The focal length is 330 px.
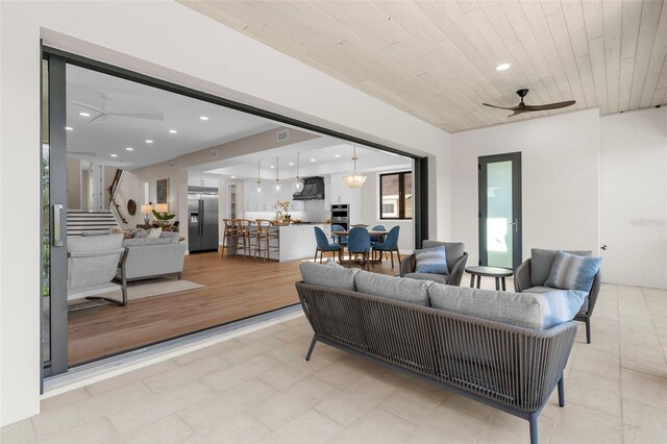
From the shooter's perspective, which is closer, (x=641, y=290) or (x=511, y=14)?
(x=511, y=14)

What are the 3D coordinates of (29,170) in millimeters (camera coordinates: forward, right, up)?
(1865, -1725, 293)

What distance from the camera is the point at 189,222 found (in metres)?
9.96

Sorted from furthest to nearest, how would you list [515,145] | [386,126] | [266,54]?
1. [515,145]
2. [386,126]
3. [266,54]

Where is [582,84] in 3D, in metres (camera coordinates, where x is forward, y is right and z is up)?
(4.14, 3.14, 1.73)

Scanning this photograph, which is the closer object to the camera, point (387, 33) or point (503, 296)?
point (503, 296)

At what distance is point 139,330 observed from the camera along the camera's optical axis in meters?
3.26

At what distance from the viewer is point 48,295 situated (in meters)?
2.13

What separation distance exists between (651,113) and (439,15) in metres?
4.77

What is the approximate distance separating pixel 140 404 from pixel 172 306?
231 cm

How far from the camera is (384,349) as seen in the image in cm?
214

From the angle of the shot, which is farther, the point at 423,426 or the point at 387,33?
the point at 387,33

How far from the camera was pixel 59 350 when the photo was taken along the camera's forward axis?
2.20 meters

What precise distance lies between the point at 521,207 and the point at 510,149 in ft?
3.50

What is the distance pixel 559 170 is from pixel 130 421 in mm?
6358

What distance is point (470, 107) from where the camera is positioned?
4996 mm

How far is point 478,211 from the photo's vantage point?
20.4ft

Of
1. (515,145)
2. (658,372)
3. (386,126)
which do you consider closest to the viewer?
(658,372)

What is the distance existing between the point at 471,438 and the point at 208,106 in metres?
5.46

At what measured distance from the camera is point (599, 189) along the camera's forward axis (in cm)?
546

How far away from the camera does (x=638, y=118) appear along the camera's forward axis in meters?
5.21

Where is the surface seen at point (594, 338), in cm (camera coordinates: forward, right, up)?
(304, 242, -108)

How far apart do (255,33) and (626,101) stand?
5.32 metres
